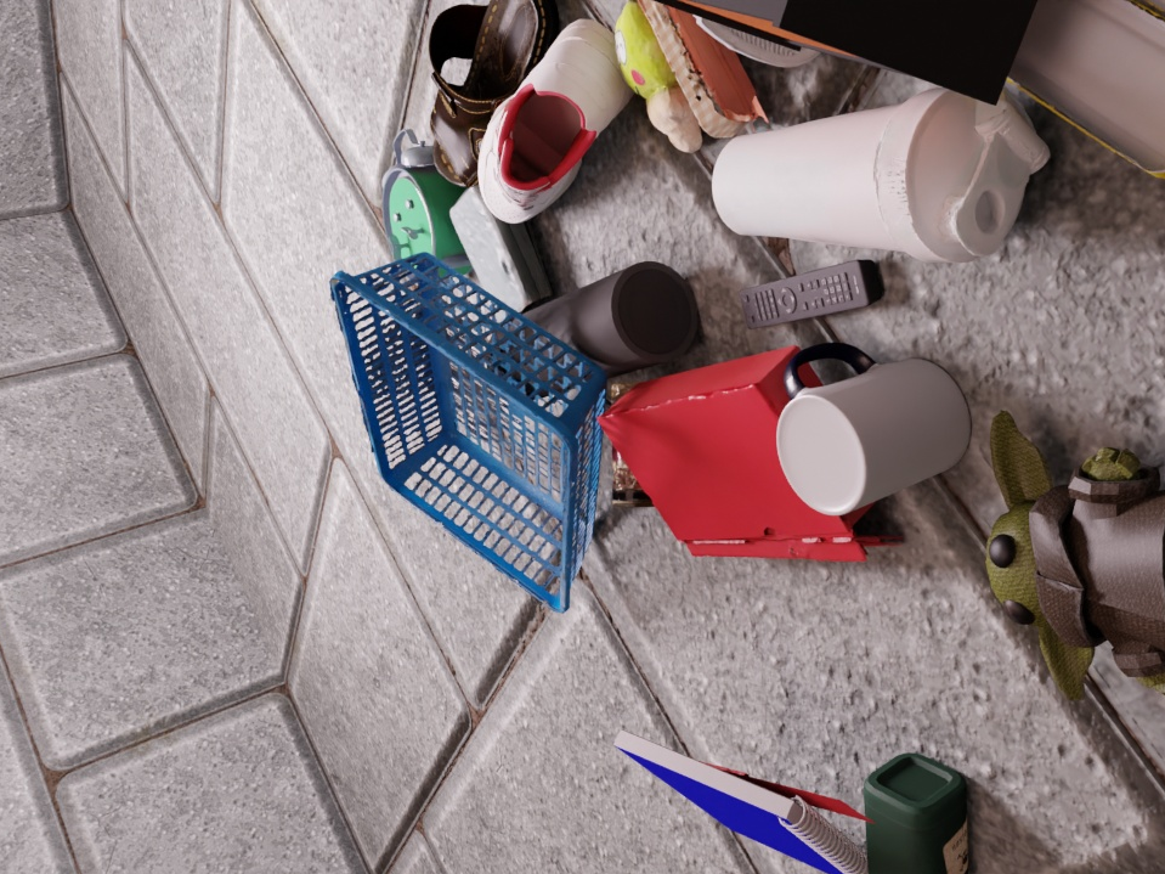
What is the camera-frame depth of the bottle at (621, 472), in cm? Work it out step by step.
Opposite edges: (629, 382), (632, 507)
True size across the view ~ 10.7 cm
Apparent size = sqrt((632 - 629)**2 + (507 - 382)**2) = 125 px
Focal length ~ 1110 px
Depth = focal length * true size / apparent size = 1110 * 10.7 / 125 = 95.0 cm
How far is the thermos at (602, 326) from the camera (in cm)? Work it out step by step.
Opposite edges: (556, 337), (689, 282)
True size across the view ~ 12.7 cm
Apparent size = sqrt((689 - 556)**2 + (337 - 282)**2) = 144 px
Depth = focal length * true size / apparent size = 1110 * 12.7 / 144 = 97.9 cm
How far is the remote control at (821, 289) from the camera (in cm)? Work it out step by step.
Opposite edges: (743, 312), (882, 278)
True size across the view ~ 10.1 cm
Apparent size = sqrt((882 - 743)**2 + (312 - 278)**2) = 143 px
Depth = focal length * true size / apparent size = 1110 * 10.1 / 143 = 78.4 cm
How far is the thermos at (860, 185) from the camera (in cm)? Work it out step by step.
Opposite edges: (719, 154), (1028, 183)
True size across the view ~ 18.6 cm
Apparent size = sqrt((1028 - 719)**2 + (183 - 154)**2) = 310 px
Depth = focal length * true size / apparent size = 1110 * 18.6 / 310 = 66.6 cm
